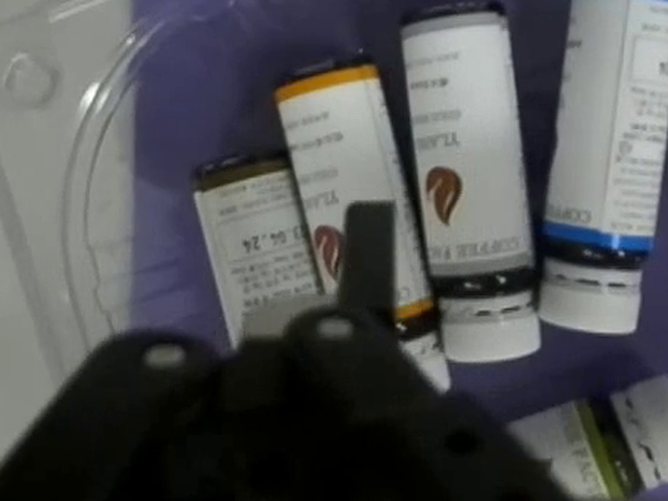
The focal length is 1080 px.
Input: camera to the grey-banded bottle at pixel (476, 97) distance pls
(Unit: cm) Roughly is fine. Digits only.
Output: 23
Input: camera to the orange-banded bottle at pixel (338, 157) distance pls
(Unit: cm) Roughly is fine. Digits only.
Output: 23
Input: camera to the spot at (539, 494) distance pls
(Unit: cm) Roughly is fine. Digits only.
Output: 9
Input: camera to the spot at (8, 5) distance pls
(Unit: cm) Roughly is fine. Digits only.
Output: 27
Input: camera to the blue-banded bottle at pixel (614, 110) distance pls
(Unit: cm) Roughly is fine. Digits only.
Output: 22
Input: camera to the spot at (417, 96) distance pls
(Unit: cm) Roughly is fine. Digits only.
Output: 23
